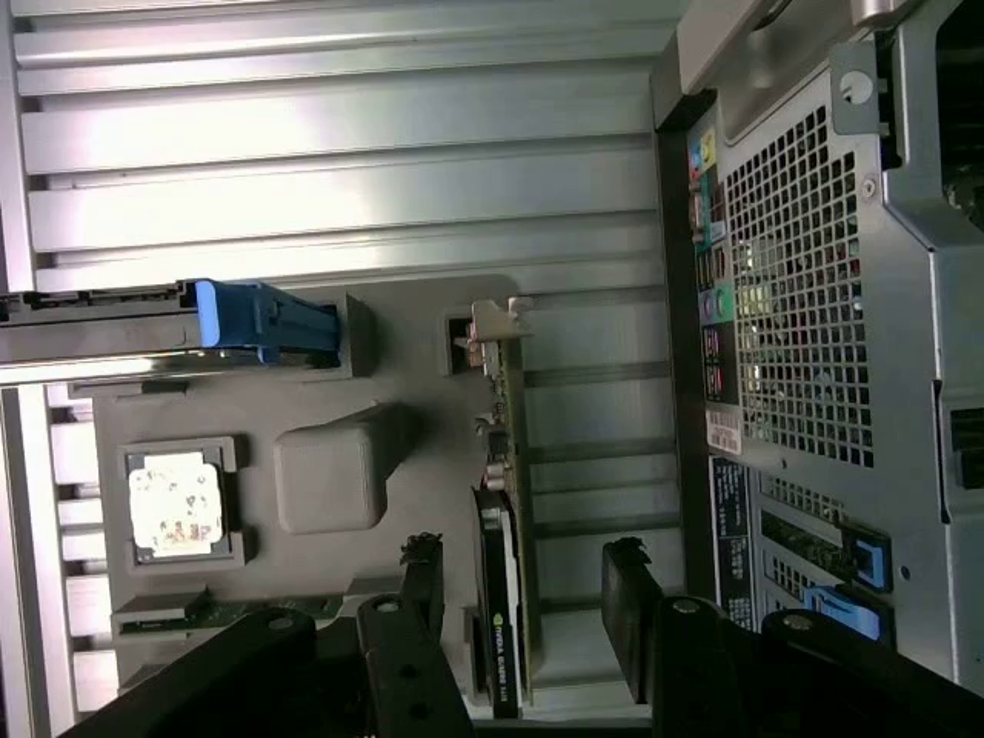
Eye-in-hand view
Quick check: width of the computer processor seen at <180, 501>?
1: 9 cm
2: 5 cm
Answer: 2
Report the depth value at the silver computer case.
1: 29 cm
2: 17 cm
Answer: 2
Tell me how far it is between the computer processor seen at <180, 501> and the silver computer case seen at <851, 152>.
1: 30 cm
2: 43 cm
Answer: 1
